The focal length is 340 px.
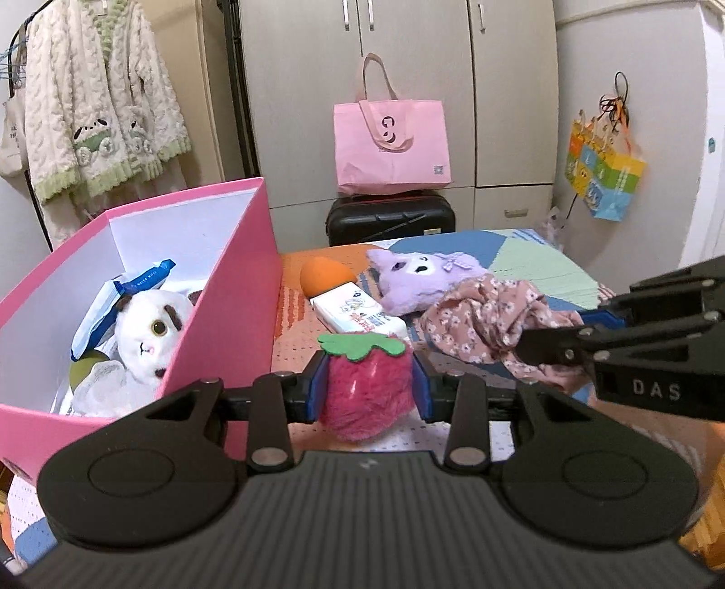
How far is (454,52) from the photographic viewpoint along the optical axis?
840 mm

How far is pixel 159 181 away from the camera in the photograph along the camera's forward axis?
0.943 meters

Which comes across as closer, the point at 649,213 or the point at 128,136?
the point at 649,213

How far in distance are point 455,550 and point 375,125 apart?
0.947 m

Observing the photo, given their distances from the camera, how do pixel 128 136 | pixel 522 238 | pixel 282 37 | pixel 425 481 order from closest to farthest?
1. pixel 425 481
2. pixel 522 238
3. pixel 128 136
4. pixel 282 37

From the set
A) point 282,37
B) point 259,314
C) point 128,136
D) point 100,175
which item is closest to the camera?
point 259,314

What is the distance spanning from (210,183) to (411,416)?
1.141 metres

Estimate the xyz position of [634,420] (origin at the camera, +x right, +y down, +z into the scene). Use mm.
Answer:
(181, 95, 159)

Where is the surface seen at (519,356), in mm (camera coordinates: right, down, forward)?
(76, 38, 152)

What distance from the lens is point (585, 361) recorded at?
0.111m

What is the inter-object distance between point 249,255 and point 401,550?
0.211m

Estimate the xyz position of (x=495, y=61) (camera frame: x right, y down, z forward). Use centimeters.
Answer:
(41.4, -69.4, 85.6)

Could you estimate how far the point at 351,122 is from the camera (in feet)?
2.826

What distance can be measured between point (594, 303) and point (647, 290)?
0.513ft

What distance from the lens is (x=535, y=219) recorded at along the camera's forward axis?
1.164m

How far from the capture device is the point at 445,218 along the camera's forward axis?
882 millimetres

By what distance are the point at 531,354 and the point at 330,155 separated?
0.945 meters

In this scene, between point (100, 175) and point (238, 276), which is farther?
point (100, 175)

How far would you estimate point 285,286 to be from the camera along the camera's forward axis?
1.125ft

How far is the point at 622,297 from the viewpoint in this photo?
149 millimetres

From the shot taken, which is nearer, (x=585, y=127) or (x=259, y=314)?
(x=259, y=314)

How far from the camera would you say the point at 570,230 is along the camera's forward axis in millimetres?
1049

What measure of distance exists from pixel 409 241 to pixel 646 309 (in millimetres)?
302
